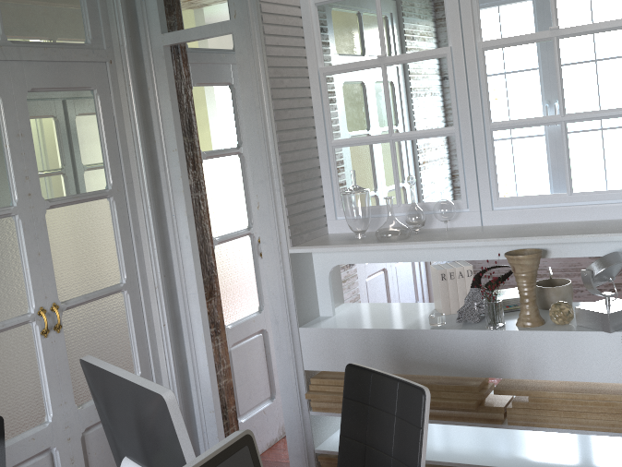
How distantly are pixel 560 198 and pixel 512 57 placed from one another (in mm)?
594

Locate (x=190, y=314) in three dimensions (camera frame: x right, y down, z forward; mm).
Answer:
(-554, 371, 3796)

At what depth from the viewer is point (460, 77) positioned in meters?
3.31

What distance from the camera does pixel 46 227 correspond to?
322 cm

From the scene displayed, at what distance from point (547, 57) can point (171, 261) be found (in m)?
1.88

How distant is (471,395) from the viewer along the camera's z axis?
318 centimetres

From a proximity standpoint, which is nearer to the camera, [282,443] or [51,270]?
[51,270]

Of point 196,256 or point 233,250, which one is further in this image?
point 233,250

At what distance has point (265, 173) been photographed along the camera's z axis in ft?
11.3

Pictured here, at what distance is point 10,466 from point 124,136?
142cm

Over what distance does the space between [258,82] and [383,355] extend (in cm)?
124

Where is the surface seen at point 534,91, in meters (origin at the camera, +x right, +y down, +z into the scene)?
(0.89, -0.56, 3.20)

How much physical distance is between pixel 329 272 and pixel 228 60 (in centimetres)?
138

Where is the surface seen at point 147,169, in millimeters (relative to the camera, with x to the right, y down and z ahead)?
(-724, -285, 3633)

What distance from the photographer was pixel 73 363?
3339mm

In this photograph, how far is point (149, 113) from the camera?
370cm

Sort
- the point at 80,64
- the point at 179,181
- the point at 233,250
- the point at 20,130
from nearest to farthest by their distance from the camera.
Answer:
the point at 20,130 → the point at 80,64 → the point at 179,181 → the point at 233,250

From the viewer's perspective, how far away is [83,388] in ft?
11.1

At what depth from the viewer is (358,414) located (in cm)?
262

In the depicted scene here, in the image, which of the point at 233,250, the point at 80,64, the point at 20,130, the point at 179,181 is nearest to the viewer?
the point at 20,130

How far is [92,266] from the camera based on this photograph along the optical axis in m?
3.45

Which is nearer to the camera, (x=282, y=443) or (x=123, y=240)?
(x=123, y=240)

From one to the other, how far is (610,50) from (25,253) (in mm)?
2344
